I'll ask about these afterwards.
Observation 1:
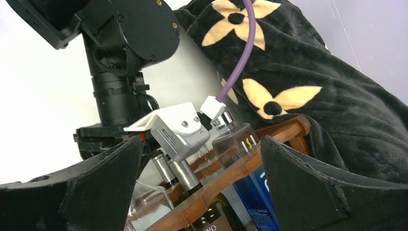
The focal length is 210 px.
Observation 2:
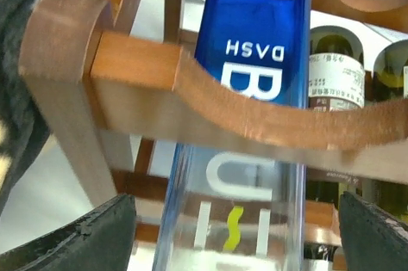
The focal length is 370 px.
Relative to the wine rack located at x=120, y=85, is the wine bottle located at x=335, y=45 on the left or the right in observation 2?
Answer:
right
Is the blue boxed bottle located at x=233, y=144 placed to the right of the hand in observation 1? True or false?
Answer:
true
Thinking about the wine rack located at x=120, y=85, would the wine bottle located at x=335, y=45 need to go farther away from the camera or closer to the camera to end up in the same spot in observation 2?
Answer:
closer
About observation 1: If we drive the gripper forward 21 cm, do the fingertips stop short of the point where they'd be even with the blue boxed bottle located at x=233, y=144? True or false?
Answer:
false
